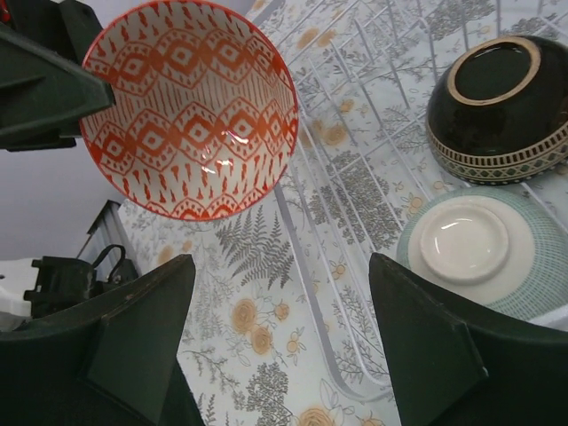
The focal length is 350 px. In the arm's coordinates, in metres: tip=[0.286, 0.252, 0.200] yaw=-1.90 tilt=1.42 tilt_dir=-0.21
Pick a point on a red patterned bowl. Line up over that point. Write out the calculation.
Red patterned bowl: at (196, 141)
Where the gripper would land: (426, 330)
Error right in the picture ≈ -0.069 m
Error up in the picture ≈ 0.101 m
Picture right, in the arm's axes = (cos(yaw), sin(yaw)) = (cos(-1.90), sin(-1.90)) = (-0.323, -0.946)
Picture up, in the arm's axes = (-sin(yaw), cos(yaw)) = (0.946, -0.323)
Move = error right * picture right + error up * picture up = -0.069 * (-0.323, -0.946) + 0.101 * (0.946, -0.323) = (0.118, 0.033) m
Goal = tip + move = (0.286, 0.252) + (0.118, 0.033) = (0.404, 0.285) m
Distance to move = sqrt(0.118^2 + 0.033^2) = 0.123 m
Lined up before the move (within 0.02 m)? 0.123 >= 0.02, so no
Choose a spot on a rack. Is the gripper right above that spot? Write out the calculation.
Rack: at (395, 43)
Where the gripper would land: (426, 330)
Error right in the picture ≈ 0.031 m (measured in the arm's xy plane; from this camera angle, the point appears left of the landing spot)
Error up in the picture ≈ 0.320 m
Picture right, in the arm's axes = (cos(yaw), sin(yaw)) = (cos(-1.90), sin(-1.90)) = (-0.323, -0.946)
Picture up, in the arm's axes = (-sin(yaw), cos(yaw)) = (0.946, -0.323)
Move = error right * picture right + error up * picture up = 0.031 * (-0.323, -0.946) + 0.320 * (0.946, -0.323) = (0.293, -0.133) m
Goal = tip + move = (0.286, 0.252) + (0.293, -0.133) = (0.579, 0.119) m
Distance to move = sqrt(0.293^2 + (-0.133)^2) = 0.322 m
Lined up (within 0.02 m)? 0.322 >= 0.02, so no
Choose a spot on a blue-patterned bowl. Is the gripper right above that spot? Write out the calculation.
Blue-patterned bowl: at (488, 244)
Where the gripper would land: (426, 330)
Error right in the picture ≈ 0.068 m
Error up in the picture ≈ 0.026 m
Picture right, in the arm's axes = (cos(yaw), sin(yaw)) = (cos(-1.90), sin(-1.90)) = (-0.323, -0.946)
Picture up, in the arm's axes = (-sin(yaw), cos(yaw)) = (0.946, -0.323)
Move = error right * picture right + error up * picture up = 0.068 * (-0.323, -0.946) + 0.026 * (0.946, -0.323) = (0.003, -0.073) m
Goal = tip + move = (0.286, 0.252) + (0.003, -0.073) = (0.289, 0.179) m
Distance to move = sqrt(0.003^2 + (-0.073)^2) = 0.073 m
Lined up (within 0.02 m)? 0.073 >= 0.02, so no
